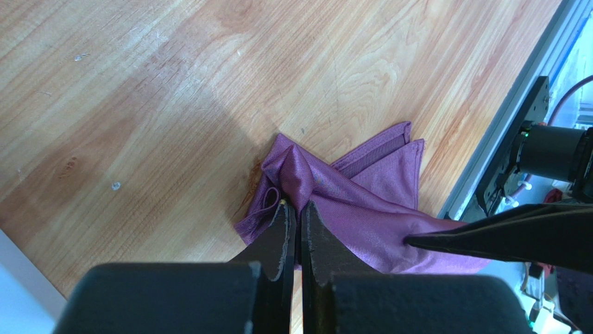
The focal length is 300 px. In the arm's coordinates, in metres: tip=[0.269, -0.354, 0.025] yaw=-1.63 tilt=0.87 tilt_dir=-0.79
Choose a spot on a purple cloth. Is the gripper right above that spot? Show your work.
Purple cloth: at (361, 189)
Where the gripper would land: (278, 197)
Offset right in the image ≈ 0.059 m
Offset up in the image ≈ -0.005 m (measured parallel to the ground, though from here the point appears above the landing spot)
Image right, in the arm's axes = (cos(yaw), sin(yaw)) = (cos(-1.63), sin(-1.63)) = (-0.059, -0.998)
Image up, in the arm's axes = (-sin(yaw), cos(yaw)) = (0.998, -0.059)
Move = offset right · image right + offset up · image up = 0.059 · (-0.059, -0.998) + (-0.005) · (0.998, -0.059) = (-0.008, -0.059) m
Target = tip + move = (0.269, -0.354) + (-0.008, -0.059) = (0.261, -0.413) m
Distance to move = √((-0.008)² + (-0.059)²) = 0.060 m
Lined up (within 0.02 m)? 0.060 ≥ 0.02, so no
